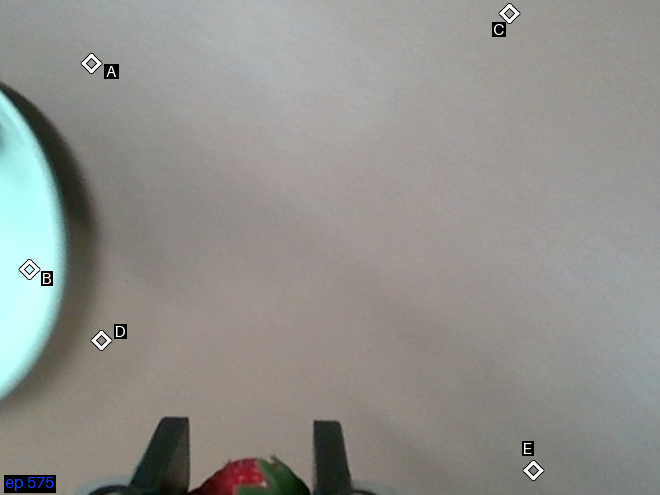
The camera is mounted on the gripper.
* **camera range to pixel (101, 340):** 12 inches.
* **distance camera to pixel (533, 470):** 11 inches.
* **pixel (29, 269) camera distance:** 12 inches.
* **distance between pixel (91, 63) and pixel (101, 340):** 6 inches.
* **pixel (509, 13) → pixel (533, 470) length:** 8 inches.
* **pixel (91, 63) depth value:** 12 inches.
